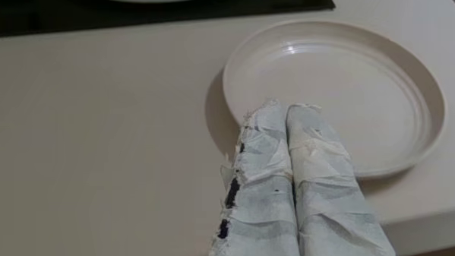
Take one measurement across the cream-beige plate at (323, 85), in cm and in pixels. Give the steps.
True span ≈ 20.0 cm
Opposite edges: (239, 47), (438, 138)
Span in the image = √((438 − 239)² + (138 − 47)²) = 219 px
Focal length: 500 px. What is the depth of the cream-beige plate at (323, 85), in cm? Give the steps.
Distance = focal length × true span ÷ span in the image = 500 × 20.0 ÷ 219 = 45.7 cm
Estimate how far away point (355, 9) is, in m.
0.569
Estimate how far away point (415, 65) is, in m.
0.483
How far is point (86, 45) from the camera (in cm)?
48.6
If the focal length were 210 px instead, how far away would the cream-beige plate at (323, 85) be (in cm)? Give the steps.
Distance = focal length × true span ÷ span in the image = 210 × 20.0 ÷ 219 = 19.2 cm
